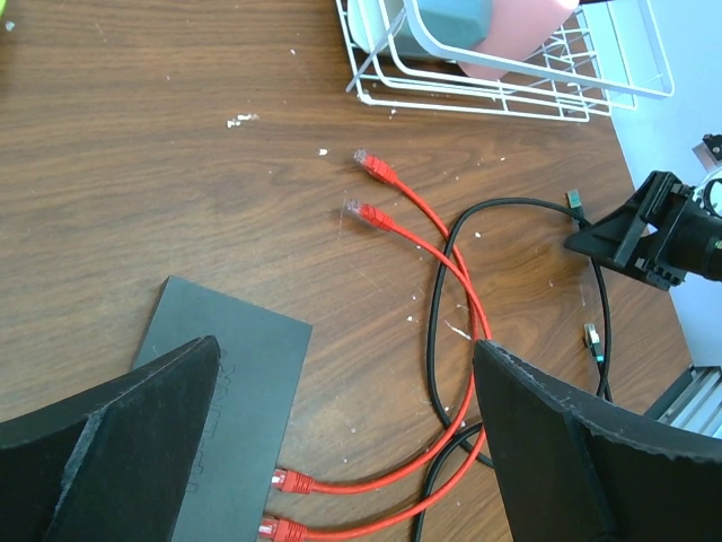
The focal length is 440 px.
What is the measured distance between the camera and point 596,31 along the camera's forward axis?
707mm

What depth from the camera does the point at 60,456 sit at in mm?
71

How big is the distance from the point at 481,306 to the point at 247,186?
0.772 ft

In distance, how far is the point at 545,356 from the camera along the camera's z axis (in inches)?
18.64

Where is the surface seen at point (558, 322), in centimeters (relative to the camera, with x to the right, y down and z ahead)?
(21.6, 5.4, 49.7)

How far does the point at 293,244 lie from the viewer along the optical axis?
33.8cm

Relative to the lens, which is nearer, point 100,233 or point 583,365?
point 100,233

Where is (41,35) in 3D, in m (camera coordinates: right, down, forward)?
(-0.203, -0.148, 0.271)

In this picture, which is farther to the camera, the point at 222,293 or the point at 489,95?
the point at 489,95

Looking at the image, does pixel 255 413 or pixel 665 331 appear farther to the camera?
pixel 665 331

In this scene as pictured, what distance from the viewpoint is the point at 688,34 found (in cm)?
61.8

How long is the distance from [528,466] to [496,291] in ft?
1.20

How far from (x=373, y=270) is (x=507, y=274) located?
16.8 cm

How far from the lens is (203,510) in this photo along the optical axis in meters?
0.25

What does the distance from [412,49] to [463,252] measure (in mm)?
189

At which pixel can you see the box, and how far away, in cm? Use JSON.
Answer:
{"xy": [251, 367], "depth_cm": 27.8}

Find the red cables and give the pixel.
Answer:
[372,167]

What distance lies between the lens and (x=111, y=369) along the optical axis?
0.26 meters

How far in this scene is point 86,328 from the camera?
0.837ft
